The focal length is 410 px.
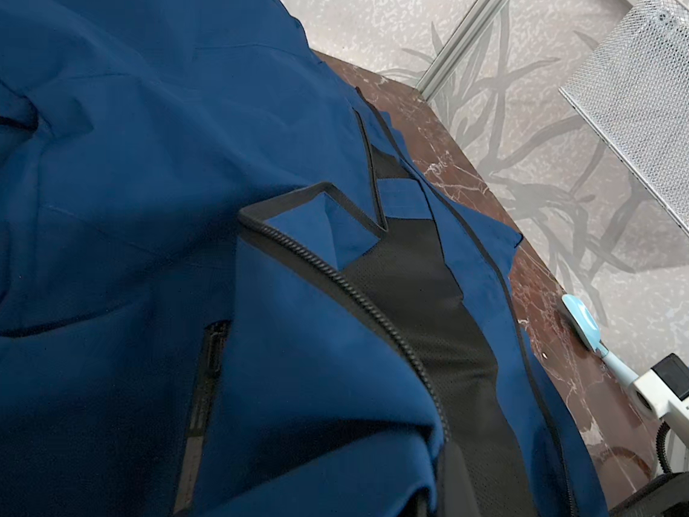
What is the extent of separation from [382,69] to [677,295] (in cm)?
64.8

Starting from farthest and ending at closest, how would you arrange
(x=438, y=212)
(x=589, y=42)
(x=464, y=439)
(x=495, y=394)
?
(x=589, y=42) → (x=438, y=212) → (x=495, y=394) → (x=464, y=439)

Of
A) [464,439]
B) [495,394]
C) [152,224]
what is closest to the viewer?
[152,224]

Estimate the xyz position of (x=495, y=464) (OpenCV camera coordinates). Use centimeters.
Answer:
(12.0, 15.1, 30.9)

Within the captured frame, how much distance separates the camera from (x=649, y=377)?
0.298m

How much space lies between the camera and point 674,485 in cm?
24.9

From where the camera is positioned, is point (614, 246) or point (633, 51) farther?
point (614, 246)

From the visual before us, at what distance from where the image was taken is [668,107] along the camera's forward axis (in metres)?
0.526

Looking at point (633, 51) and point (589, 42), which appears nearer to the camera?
point (633, 51)

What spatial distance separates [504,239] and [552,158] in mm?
313

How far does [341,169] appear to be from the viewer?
0.338 metres

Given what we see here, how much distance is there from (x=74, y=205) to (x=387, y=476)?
20.1cm

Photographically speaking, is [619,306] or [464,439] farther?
[619,306]

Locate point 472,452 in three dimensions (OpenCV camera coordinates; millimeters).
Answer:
(99, 138, 303)

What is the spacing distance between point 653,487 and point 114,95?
0.420m

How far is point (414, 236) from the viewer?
378mm

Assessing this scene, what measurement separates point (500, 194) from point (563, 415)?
49.9 cm

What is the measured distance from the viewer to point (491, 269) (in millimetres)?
416

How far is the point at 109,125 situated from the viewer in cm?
23.2

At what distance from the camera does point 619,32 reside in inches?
21.07

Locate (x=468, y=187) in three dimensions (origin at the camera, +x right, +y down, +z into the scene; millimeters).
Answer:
(211, -112, 654)

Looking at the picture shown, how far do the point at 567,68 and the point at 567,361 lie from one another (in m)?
0.489

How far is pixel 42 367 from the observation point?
0.198 m
